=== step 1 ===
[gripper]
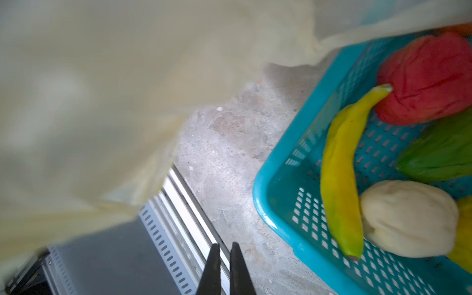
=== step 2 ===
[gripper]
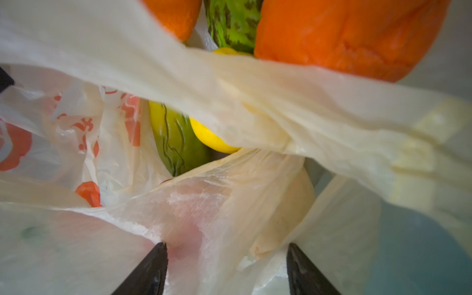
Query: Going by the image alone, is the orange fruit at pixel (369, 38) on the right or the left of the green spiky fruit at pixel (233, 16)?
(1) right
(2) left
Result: 1
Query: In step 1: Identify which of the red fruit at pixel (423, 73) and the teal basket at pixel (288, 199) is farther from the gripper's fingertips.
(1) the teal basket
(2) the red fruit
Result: 2
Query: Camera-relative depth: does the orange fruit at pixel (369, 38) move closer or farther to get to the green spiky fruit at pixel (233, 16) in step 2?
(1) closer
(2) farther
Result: 2
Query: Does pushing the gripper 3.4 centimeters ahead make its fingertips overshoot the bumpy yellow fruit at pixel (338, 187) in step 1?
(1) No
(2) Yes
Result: 1
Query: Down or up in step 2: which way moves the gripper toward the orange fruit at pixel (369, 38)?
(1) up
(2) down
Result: 1
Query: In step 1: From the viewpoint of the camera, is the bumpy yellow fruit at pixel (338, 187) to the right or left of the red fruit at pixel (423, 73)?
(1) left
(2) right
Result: 1
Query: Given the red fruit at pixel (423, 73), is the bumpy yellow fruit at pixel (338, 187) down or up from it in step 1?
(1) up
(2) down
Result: 2
